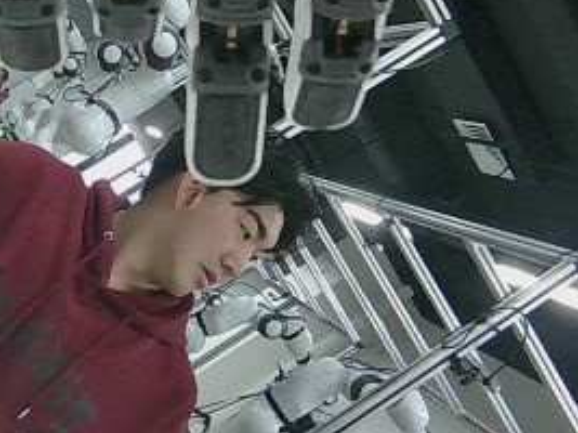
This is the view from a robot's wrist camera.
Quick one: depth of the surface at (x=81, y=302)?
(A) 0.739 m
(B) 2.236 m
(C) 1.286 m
C

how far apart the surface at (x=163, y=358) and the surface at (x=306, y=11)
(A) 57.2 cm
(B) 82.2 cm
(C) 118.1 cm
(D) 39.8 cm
C

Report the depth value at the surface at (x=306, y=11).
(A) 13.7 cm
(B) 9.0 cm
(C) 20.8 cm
C

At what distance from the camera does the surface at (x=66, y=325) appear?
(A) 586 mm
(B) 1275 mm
B

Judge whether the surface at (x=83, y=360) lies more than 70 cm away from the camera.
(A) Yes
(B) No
A

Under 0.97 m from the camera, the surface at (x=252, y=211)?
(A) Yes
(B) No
B

